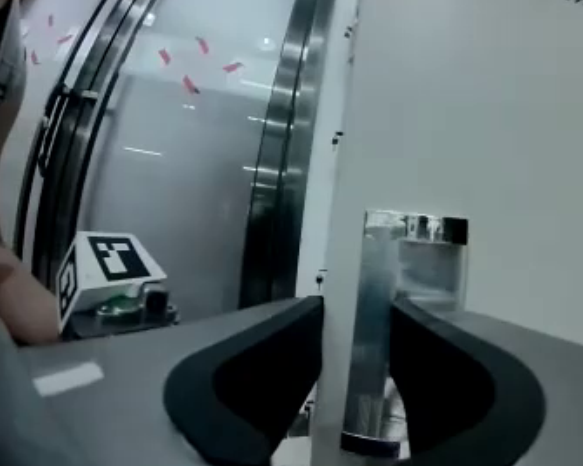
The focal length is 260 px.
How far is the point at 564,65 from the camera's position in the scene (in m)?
0.07

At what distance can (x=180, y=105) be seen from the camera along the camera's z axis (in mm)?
998

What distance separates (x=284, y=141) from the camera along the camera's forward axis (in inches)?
39.82

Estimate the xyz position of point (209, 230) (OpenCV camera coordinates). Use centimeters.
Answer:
(-31.7, -0.6, 105.0)

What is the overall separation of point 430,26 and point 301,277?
0.86 metres

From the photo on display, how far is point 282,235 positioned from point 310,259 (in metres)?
0.13

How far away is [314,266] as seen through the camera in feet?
2.95

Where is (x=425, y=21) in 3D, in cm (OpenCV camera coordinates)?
(6.4, -10.9, 9.6)

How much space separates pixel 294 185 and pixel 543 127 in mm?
872

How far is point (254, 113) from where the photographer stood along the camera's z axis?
1023mm

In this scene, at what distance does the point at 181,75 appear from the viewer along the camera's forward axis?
98.8 centimetres

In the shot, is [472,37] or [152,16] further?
[152,16]

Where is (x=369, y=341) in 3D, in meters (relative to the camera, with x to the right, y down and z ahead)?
(0.034, 0.052, 0.117)

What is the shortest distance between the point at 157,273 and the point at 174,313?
0.04 meters

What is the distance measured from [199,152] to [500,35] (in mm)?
1073

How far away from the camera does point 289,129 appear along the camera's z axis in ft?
3.24

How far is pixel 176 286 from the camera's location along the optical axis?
3.494 ft

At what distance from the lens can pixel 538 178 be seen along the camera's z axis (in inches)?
3.54

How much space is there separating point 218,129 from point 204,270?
1.813 ft

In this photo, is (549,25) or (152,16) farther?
(152,16)
